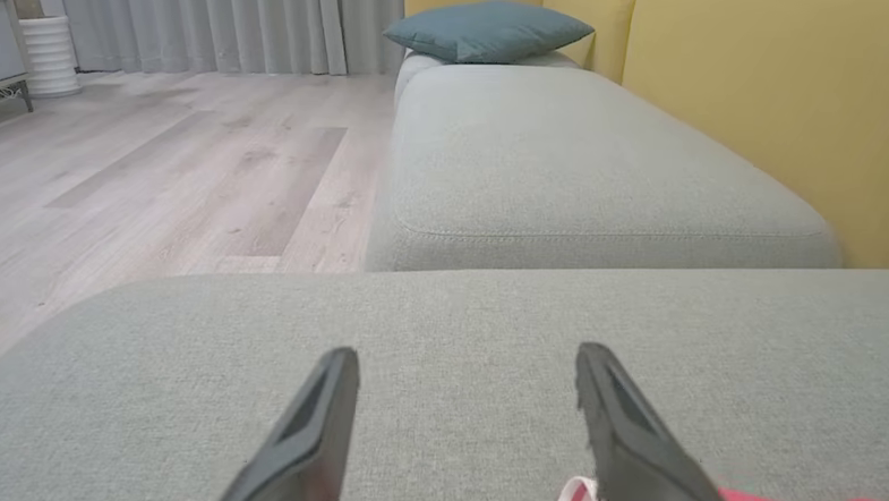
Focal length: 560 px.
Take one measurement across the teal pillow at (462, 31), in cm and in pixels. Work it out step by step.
Physical span ≈ 66.0 cm
Edges: (384, 31), (593, 31)
Span in the image = 593 - 384 = 209 px
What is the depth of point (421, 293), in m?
0.412
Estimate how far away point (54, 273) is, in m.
1.187
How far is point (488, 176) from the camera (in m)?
0.685
